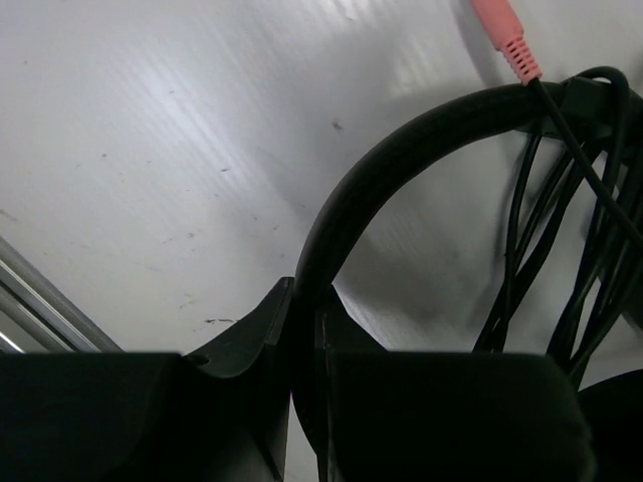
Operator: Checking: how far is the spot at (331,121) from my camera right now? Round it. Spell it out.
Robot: fifteen centimetres
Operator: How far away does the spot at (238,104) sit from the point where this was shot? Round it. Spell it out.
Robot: fifteen centimetres
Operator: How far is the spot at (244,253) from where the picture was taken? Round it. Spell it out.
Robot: eighteen centimetres
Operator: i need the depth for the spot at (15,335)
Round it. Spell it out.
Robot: twenty-one centimetres
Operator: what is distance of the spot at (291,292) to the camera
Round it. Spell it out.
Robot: twelve centimetres
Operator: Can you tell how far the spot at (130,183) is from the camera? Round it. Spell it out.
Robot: seventeen centimetres
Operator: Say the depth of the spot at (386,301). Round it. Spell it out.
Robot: eighteen centimetres
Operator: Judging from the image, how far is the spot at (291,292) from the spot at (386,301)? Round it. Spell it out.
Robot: seven centimetres
